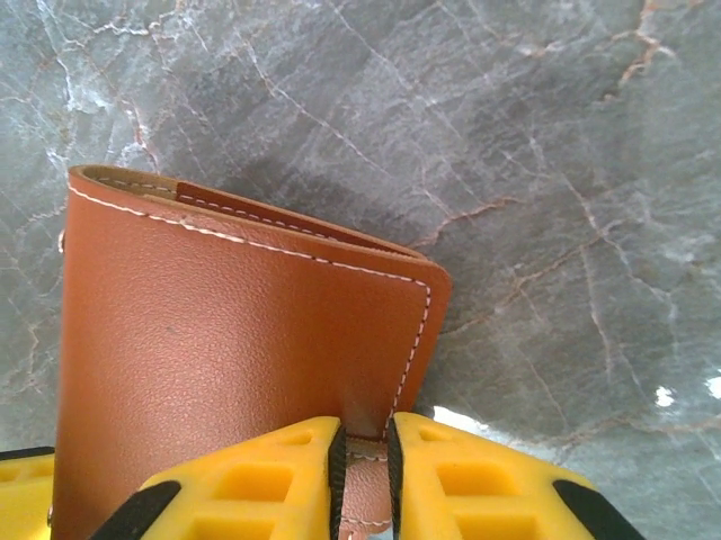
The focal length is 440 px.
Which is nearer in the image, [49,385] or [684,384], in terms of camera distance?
[684,384]

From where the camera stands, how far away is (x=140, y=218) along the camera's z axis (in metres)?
0.076

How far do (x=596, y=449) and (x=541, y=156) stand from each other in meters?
0.061

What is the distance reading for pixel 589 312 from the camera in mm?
84

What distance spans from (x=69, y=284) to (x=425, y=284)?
0.068 metres

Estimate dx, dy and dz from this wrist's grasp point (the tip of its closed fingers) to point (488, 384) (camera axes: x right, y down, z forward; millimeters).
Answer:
(26, -10, 2)

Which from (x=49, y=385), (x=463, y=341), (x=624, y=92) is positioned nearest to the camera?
(x=624, y=92)

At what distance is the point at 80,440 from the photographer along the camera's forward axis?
0.306 ft

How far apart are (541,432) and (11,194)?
0.162m

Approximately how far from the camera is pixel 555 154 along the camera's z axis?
0.259ft

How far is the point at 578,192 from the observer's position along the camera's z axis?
7.9 cm

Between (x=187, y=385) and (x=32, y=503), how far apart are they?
0.091 meters

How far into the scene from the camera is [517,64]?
77 mm

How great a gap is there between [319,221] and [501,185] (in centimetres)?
3.7

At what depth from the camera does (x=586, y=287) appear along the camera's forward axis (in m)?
0.083

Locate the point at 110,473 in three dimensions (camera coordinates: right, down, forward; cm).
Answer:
(-5.5, 4.4, 9.4)

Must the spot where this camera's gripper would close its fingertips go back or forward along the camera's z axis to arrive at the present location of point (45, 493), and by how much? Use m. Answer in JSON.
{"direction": "forward", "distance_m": 0.037}

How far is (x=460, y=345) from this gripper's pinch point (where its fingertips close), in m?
0.027

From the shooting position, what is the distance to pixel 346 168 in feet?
0.307

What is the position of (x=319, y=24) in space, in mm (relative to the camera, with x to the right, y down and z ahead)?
(-9, -48, 87)

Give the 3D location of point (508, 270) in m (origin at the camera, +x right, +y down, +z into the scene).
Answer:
(0.029, 0.001, 0.087)

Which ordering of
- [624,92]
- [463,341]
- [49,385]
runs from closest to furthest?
1. [624,92]
2. [463,341]
3. [49,385]

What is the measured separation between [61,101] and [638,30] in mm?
134

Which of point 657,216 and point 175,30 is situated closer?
point 657,216

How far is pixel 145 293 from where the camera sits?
7.9 cm

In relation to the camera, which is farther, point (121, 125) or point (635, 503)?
point (121, 125)

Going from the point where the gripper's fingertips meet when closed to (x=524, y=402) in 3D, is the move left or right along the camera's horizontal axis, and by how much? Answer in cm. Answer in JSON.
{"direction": "right", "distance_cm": 3.4}
